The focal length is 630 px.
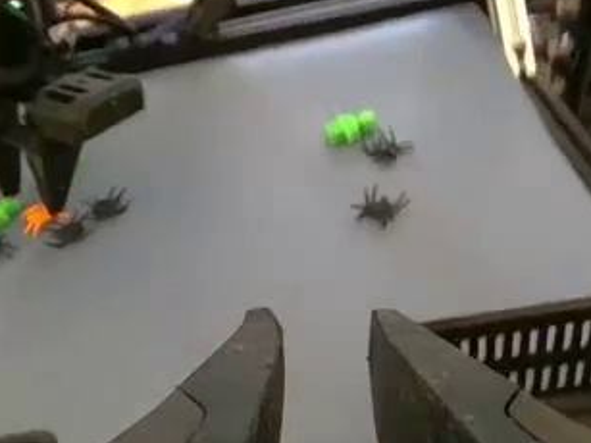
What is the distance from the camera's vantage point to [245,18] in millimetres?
541

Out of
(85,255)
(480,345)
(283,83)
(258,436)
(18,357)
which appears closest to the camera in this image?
(258,436)

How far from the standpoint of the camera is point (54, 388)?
31.9 cm

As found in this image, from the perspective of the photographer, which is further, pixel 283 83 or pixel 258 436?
pixel 283 83

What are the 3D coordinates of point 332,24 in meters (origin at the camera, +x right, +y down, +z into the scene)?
(0.029, -0.165, 0.529)

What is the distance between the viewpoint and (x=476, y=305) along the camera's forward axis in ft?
1.07

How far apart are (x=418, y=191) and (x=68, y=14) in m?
0.35

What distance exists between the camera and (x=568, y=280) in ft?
1.09

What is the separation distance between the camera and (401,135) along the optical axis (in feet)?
1.41

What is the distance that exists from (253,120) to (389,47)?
131 millimetres

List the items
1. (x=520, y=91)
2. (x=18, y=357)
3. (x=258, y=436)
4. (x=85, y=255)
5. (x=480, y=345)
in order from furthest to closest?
(x=520, y=91)
(x=85, y=255)
(x=18, y=357)
(x=480, y=345)
(x=258, y=436)

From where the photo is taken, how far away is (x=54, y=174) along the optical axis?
359mm

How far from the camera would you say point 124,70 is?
532 mm

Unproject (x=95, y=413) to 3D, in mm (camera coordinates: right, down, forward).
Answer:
(-101, 97, 306)

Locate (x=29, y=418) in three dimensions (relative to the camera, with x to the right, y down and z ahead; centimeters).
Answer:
(-13.6, 10.1, 30.7)

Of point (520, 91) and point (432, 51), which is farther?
point (432, 51)

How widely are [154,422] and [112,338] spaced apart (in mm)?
290

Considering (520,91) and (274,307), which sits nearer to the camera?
(274,307)

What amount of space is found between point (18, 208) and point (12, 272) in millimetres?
60

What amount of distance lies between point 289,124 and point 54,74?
0.17m

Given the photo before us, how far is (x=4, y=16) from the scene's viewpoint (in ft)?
1.03

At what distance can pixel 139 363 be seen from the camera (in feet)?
1.06

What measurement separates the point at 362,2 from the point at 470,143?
0.19 m
